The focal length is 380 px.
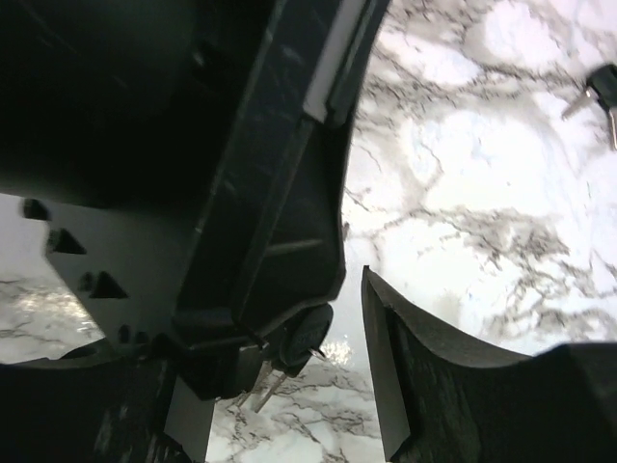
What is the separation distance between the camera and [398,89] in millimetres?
228

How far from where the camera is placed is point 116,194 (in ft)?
0.207

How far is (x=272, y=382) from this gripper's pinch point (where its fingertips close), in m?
0.092

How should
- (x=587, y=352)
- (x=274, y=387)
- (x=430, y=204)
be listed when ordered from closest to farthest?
(x=587, y=352), (x=274, y=387), (x=430, y=204)

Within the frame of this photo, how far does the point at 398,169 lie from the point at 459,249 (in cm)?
6.7

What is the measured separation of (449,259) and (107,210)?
0.218 m

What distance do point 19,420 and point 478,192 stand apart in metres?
0.254

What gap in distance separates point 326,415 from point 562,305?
0.191m

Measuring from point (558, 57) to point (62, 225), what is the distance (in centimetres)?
31.7

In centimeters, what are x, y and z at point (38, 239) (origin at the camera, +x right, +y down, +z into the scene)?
(-12.8, 0.3, 17.6)

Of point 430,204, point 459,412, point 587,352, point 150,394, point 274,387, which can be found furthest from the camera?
point 430,204

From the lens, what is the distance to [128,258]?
0.224ft

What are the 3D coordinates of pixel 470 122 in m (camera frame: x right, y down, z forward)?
(0.104, -0.072, 0.244)

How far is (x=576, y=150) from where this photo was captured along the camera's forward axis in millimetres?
272

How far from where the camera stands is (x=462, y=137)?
0.796 feet

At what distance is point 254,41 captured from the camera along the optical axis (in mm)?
49

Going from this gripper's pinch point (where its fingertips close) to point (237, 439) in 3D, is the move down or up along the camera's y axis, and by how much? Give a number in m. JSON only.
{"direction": "down", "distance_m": 0.094}

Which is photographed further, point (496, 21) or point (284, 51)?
point (496, 21)

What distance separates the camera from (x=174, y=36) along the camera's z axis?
51mm

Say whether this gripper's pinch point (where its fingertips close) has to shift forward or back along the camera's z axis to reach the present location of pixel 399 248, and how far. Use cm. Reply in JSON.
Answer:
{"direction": "forward", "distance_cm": 8.3}

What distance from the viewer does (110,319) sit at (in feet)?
0.247

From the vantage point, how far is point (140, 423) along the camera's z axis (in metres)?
0.071

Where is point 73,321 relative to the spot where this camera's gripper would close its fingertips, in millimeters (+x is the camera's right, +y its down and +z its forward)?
(-109, 23, 33)

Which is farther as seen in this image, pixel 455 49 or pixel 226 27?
pixel 455 49

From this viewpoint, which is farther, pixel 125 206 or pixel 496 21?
pixel 496 21

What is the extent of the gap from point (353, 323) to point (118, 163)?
0.618ft

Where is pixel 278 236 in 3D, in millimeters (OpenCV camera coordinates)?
(-9, 1, 102)
